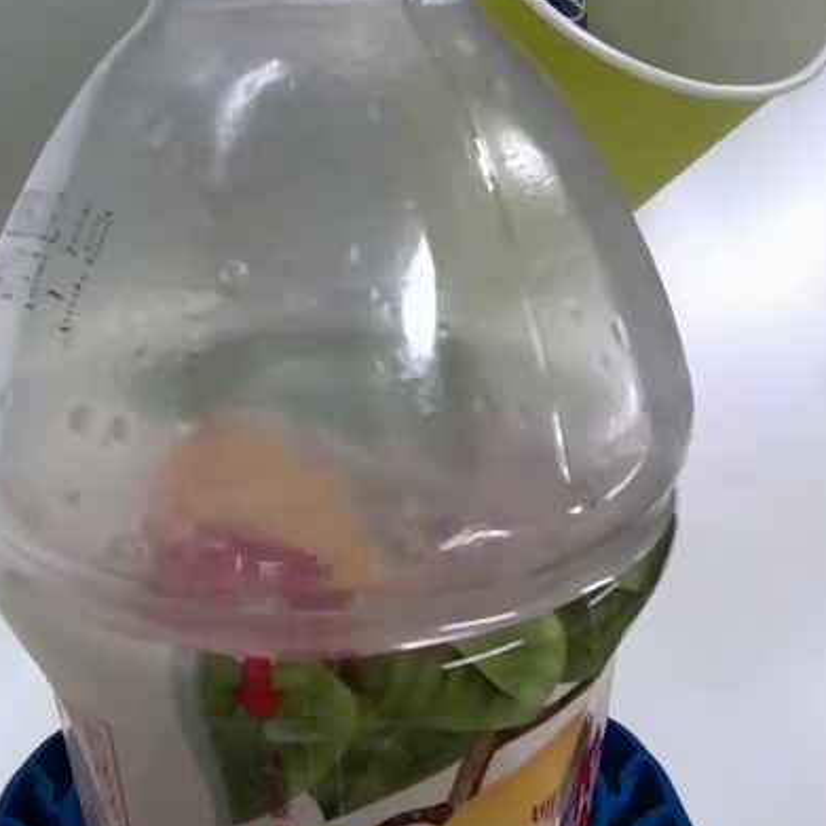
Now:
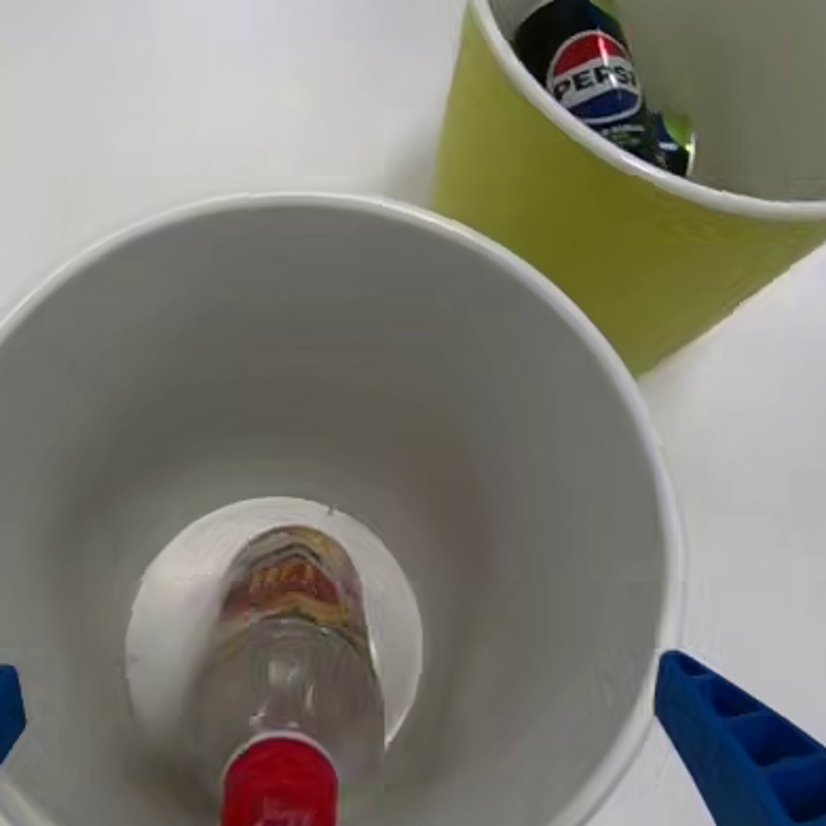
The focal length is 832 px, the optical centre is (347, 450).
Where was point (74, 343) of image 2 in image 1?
out of view
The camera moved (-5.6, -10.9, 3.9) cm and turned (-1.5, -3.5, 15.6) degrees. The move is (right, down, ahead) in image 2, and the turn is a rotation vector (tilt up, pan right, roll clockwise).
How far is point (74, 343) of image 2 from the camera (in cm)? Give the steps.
Match in image 1: out of view, so can't triangulate
Estimated depth ≈ 26.1 cm
